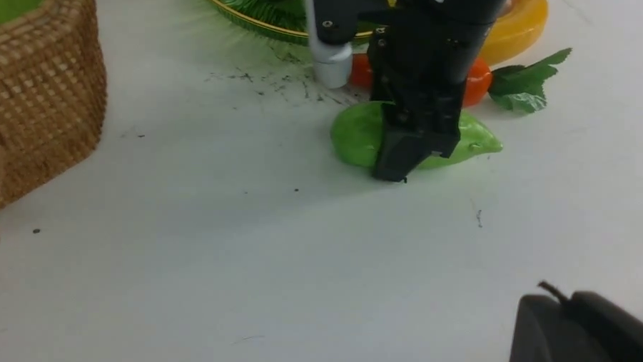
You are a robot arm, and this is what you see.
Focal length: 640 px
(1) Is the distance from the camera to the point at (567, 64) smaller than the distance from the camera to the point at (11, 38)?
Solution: nope
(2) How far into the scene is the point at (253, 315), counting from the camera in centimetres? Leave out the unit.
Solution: 41.1
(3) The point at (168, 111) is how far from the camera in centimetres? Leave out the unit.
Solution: 49.7
